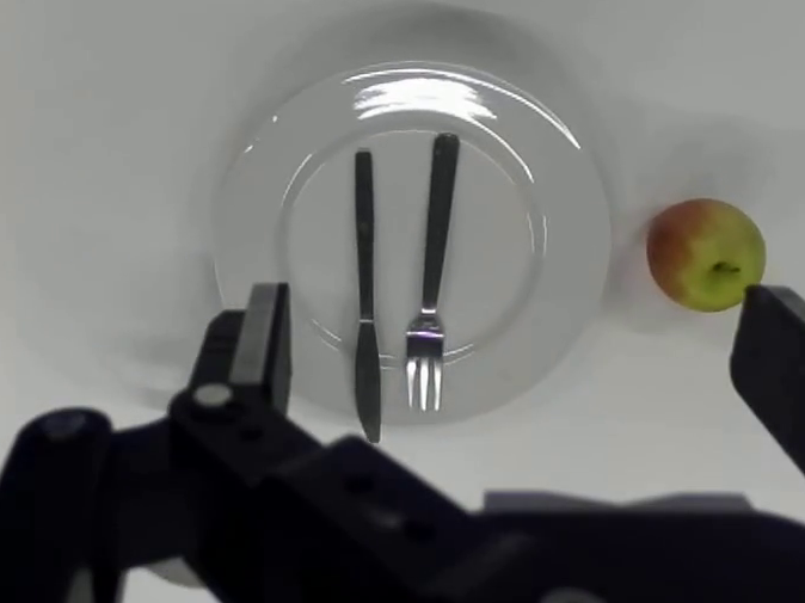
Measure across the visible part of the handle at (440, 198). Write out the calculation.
True size ≈ 12.0 cm
Edges: (429, 313), (447, 134)
Apparent size = √((447 − 429)² + (313 − 134)²) = 180 px
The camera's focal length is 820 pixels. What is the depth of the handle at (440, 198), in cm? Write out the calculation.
Depth = focal length × true size ÷ apparent size = 820 × 12.0 ÷ 180 = 54.7 cm
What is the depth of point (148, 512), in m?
0.112
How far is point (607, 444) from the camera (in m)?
0.586
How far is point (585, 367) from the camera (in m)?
0.568
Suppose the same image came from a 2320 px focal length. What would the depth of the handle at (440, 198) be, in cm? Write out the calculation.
Depth = focal length × true size ÷ apparent size = 2320 × 12.0 ÷ 180 = 154.7 cm
